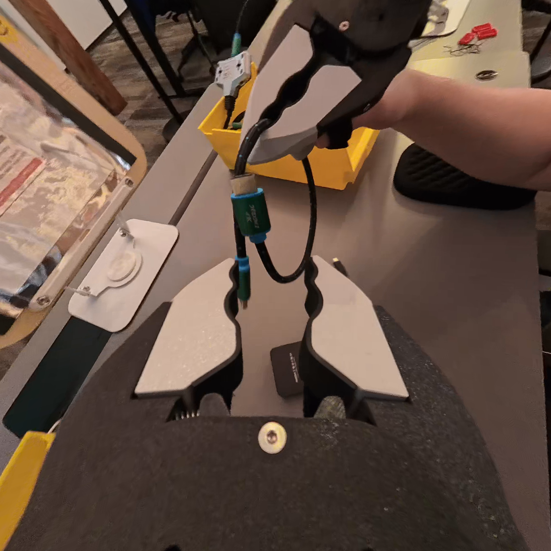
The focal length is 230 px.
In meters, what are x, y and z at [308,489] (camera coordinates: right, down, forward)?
(0.006, 0.039, 0.042)

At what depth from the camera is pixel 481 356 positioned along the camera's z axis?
0.877 feet

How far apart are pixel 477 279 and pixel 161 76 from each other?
3.51 meters

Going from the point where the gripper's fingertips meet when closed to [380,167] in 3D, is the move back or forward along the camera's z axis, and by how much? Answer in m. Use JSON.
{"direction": "forward", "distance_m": 0.275}

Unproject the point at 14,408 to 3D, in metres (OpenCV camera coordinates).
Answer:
(-0.438, 0.222, 0.387)

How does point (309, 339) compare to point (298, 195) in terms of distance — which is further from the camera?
point (298, 195)

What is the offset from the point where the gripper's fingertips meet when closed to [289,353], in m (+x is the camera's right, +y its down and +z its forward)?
(0.020, 0.113, 0.165)

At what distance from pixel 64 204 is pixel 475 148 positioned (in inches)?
19.99

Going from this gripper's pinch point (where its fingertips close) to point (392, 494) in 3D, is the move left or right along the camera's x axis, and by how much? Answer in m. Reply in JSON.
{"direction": "right", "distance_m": 0.022}

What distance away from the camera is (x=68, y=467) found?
48 millimetres

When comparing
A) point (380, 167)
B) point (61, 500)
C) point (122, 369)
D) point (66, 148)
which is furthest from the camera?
point (380, 167)

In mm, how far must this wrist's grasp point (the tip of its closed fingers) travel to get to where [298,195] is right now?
328

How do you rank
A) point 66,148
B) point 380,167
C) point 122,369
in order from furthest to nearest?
point 380,167, point 66,148, point 122,369

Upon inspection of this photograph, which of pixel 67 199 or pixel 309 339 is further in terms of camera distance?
pixel 67 199

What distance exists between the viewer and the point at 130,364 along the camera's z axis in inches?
2.68

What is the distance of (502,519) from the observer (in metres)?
0.04

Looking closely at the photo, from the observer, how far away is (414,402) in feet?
0.20

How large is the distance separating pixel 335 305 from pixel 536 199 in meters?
1.57

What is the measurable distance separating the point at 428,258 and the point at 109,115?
50.4cm

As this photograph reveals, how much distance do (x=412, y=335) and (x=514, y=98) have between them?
0.28 meters

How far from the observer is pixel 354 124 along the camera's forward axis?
215 millimetres

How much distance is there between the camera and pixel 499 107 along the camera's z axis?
0.24 m

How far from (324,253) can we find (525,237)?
0.26m

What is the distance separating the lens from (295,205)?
0.43 metres

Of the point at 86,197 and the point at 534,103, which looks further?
the point at 86,197

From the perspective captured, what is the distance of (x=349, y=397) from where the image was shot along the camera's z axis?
63 mm

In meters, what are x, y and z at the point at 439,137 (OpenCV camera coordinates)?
(0.185, -0.156, 0.261)
